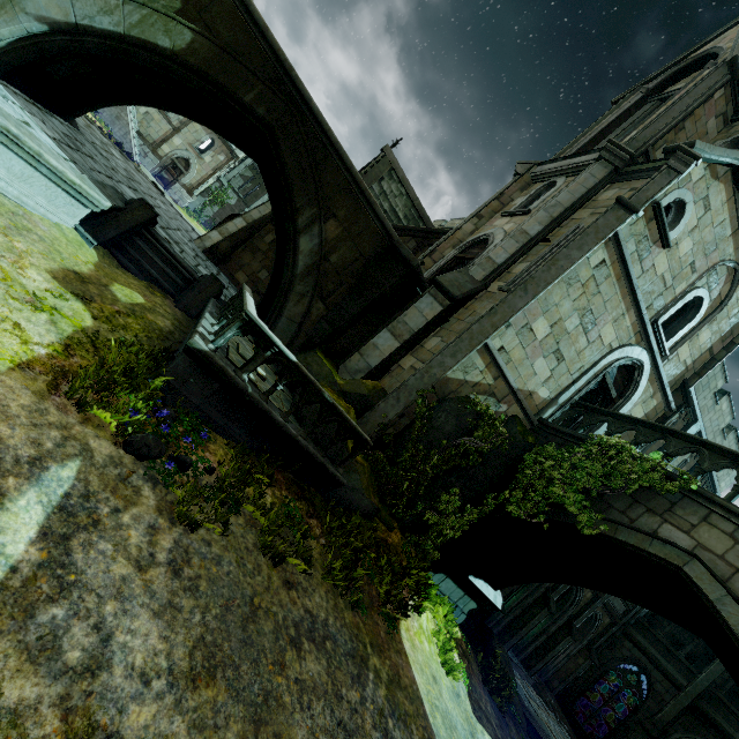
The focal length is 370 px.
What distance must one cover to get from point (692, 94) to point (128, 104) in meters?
17.7

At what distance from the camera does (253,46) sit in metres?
8.14

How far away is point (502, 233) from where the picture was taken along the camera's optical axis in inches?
512

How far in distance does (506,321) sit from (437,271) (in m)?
5.56

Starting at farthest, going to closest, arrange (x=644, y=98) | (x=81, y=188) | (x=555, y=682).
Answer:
1. (x=555, y=682)
2. (x=644, y=98)
3. (x=81, y=188)

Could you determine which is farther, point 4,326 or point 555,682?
point 555,682

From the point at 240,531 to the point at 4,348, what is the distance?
11.5 ft

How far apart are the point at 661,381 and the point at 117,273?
15.8m

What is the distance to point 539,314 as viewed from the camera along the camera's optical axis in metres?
9.89

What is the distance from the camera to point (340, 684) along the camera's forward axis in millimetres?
4754

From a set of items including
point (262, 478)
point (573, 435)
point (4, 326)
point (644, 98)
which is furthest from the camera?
point (644, 98)

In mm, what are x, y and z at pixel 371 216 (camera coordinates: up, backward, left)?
(4150, -10023, -47)

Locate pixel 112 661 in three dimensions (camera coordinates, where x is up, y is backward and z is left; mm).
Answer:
(-2306, -2922, 2032)

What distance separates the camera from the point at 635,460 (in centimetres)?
857

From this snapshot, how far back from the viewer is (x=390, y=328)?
35.9 ft

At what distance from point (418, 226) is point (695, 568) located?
16.2m

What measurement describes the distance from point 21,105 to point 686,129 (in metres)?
18.7

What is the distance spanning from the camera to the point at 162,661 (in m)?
3.22

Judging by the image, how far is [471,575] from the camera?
1083cm

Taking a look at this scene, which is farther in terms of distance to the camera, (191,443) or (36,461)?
(191,443)

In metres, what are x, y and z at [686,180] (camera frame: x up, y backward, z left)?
(5.25, -10.27, -8.81)

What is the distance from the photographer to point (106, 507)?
12.4 feet
